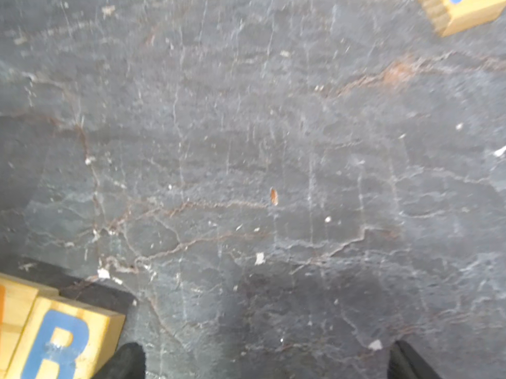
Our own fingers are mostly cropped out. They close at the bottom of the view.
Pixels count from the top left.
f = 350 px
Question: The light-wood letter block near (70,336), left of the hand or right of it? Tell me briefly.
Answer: From what I can see, left.

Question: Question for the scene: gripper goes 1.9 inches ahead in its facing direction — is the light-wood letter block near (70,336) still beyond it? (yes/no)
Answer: no

